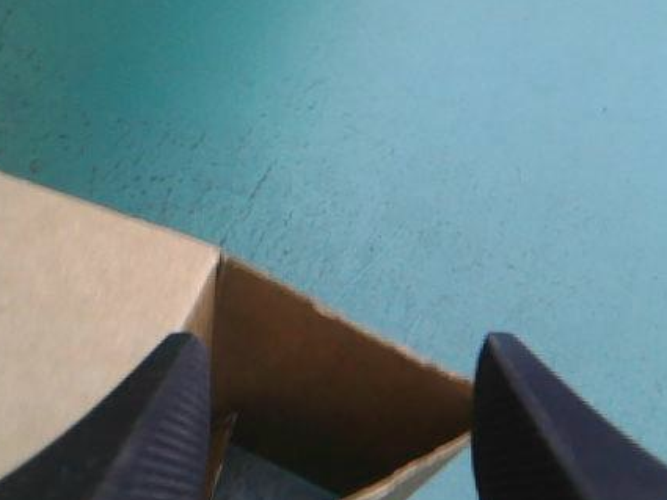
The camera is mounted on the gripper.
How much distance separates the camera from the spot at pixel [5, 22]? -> 48cm
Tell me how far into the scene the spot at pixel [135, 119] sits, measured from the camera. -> 47cm
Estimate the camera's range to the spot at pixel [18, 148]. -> 45cm
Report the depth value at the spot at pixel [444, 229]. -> 48cm
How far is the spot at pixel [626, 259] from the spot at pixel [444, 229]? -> 12cm
